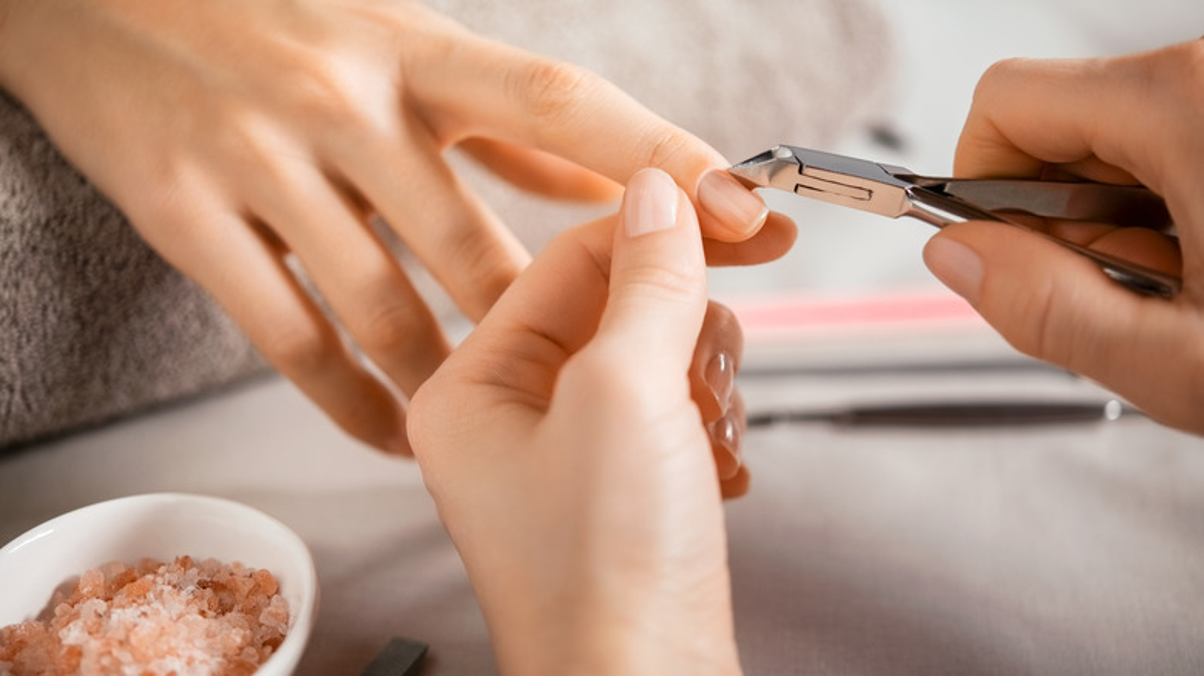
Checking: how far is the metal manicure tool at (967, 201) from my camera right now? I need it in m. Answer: Roughly 0.244 m.
